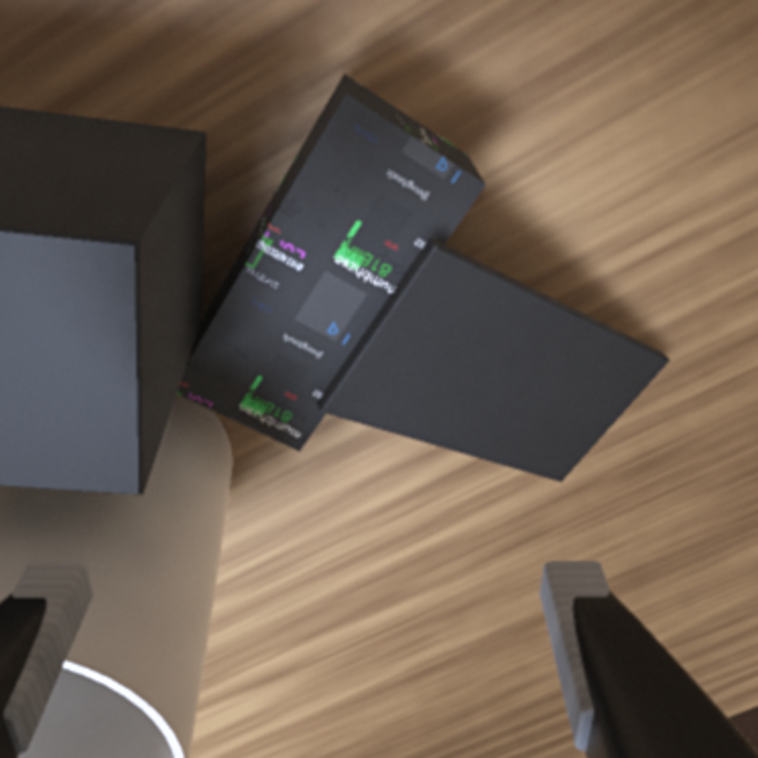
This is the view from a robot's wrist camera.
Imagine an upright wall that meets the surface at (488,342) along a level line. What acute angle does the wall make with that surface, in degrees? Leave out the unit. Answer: 72
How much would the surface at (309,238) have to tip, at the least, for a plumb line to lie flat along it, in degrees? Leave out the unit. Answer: 90
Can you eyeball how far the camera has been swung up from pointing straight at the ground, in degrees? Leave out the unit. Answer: 30
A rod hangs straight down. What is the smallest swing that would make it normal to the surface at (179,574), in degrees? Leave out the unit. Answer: 89
